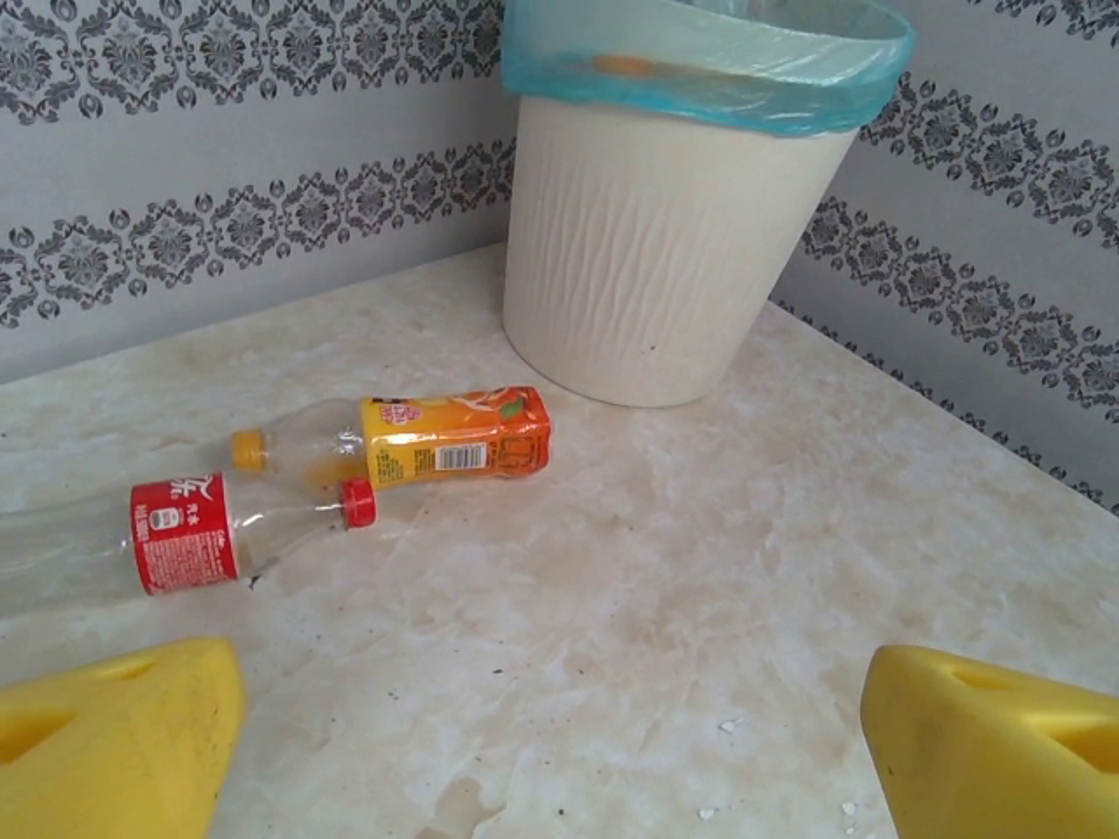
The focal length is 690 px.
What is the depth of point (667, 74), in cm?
39.3
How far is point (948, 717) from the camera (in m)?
0.076
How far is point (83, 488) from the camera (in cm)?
42.9
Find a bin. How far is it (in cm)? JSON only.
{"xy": [686, 135], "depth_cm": 41.5}
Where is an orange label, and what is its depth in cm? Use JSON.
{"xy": [495, 432], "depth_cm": 45.4}
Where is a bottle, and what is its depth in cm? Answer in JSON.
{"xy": [212, 528], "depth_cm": 36.1}
